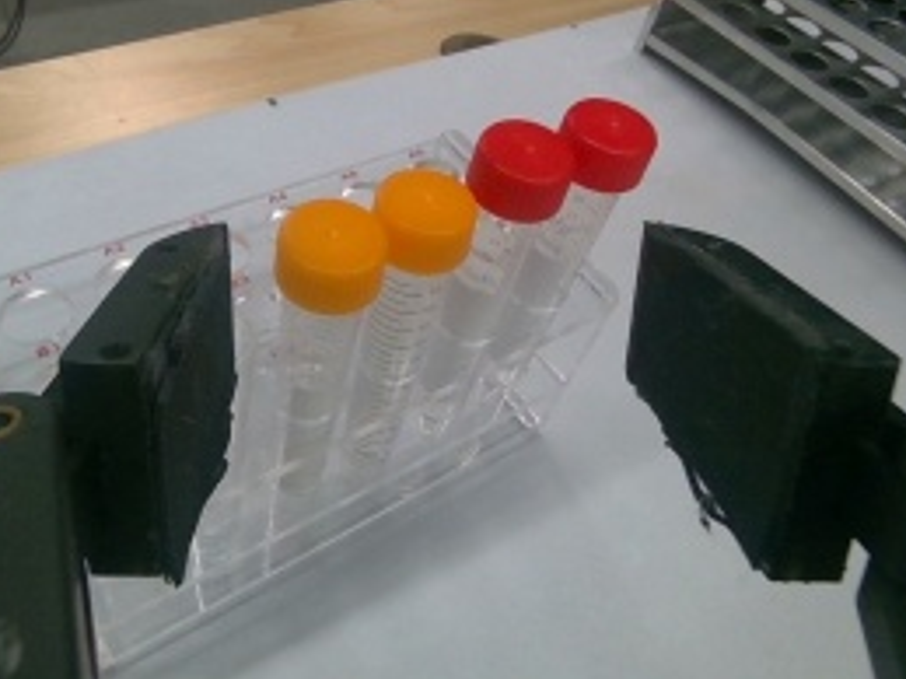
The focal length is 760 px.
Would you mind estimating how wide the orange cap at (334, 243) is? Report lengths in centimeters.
2.0 cm wide.
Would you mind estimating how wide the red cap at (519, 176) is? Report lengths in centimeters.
2.0 cm wide.
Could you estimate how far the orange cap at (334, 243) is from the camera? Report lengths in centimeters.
That's 13.9 cm.
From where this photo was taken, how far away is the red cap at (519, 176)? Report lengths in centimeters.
15.0 cm, roughly.
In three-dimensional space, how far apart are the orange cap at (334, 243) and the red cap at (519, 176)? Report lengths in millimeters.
My estimate is 40 mm.
